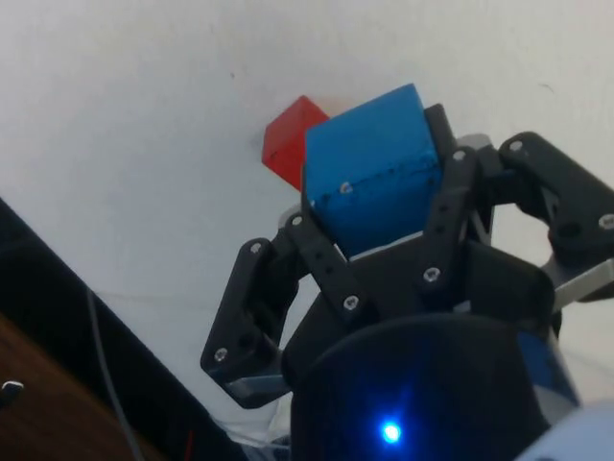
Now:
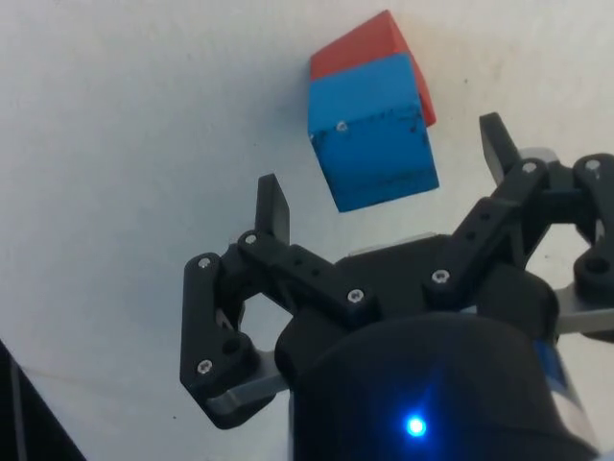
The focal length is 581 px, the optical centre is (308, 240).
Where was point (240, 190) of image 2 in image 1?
[247, 211]
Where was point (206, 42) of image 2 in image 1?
[201, 131]
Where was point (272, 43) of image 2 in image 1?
[240, 125]
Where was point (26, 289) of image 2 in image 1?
[132, 289]
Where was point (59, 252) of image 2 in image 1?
[147, 264]
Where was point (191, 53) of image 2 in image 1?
[194, 138]
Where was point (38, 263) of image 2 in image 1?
[136, 272]
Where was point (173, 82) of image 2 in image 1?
[187, 156]
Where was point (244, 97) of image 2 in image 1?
[232, 157]
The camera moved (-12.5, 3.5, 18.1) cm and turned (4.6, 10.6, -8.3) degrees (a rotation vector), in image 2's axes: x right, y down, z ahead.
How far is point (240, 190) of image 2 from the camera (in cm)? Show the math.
Match in image 1: (247, 211)
Lens distortion: small
With the camera's turn undone = (247, 211) rotated by (-4.6, -10.6, 8.3) degrees = (137, 241)
Shift in x = 137 - 240 = -103 px
Pixels from centre = 137 - 308 = -171 px
Depth = (focal length × move right - pixels from centre × move ahead) / shift = (581 × (-12.5) - (-171) × 18.1) / (-103) = (-7262.5 - (-3095.1)) / (-103) = -4167.4 / (-103) = 40.5 cm
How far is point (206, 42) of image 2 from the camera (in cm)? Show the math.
Match in image 1: (201, 131)
Lens distortion: small
With the camera's turn undone = (201, 131) rotated by (-4.6, -10.6, 8.3) degrees = (102, 152)
Shift in y = 152 - 42 = 110 px
Pixels from centre = 152 - 240 = -88 px
Depth = (focal length × move down - pixels from centre × move ahead) / shift = (581 × 3.5 - (-88) × 18.1) / 110 = (2033.5 - (-1592.8)) / 110 = 3626.3 / 110 = 33.0 cm
